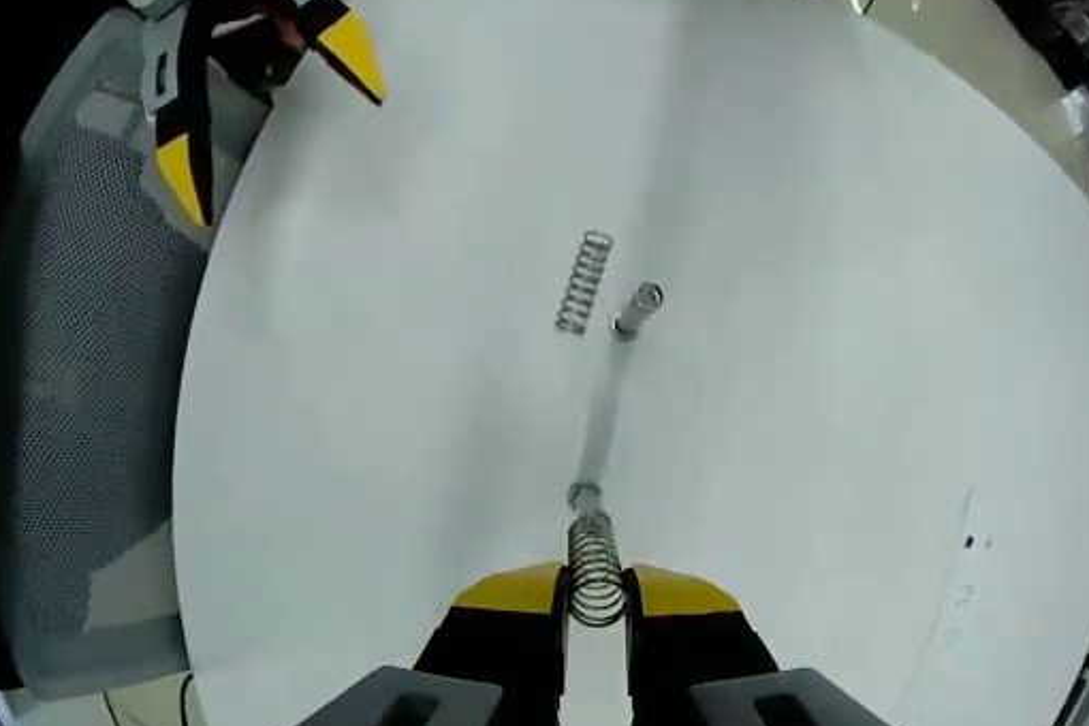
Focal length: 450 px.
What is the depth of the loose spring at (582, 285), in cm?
24.4
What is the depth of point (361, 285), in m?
0.220
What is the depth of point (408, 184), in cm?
22.8
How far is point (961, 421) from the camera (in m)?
0.249
